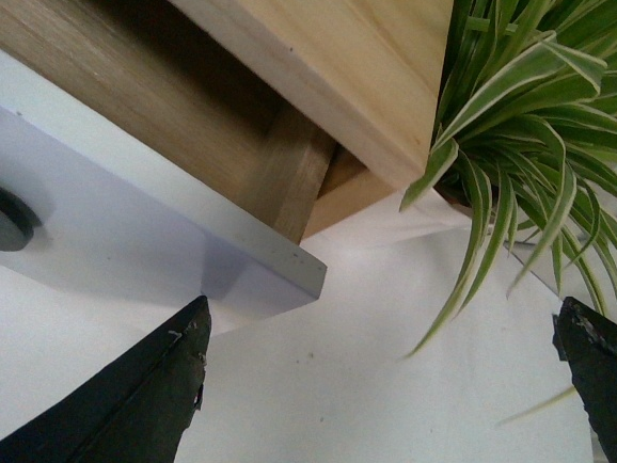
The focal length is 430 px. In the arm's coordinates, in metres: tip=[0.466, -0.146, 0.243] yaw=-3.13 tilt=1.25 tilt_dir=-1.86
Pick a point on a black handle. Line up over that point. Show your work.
Black handle: at (14, 218)
Where the gripper would land: (108, 412)
Error right in the picture ≈ -0.073 m
Error up in the picture ≈ 0.015 m
Picture right, in the arm's axes = (cos(yaw), sin(yaw)) = (cos(-3.13), sin(-3.13)) = (-1.000, -0.012)
Picture up, in the arm's axes = (-sin(yaw), cos(yaw)) = (0.012, -1.000)
Move = error right × picture right + error up × picture up = -0.073 × (-1.000, -0.012) + 0.015 × (0.012, -1.000) = (0.073, -0.014) m
Target = tip + move = (0.466, -0.146) + (0.073, -0.014) = (0.539, -0.160) m
Distance to move = √(0.073² + (-0.014)²) = 0.074 m
Lined up before the move (within 0.02 m)? 0.074 ≥ 0.02, so no
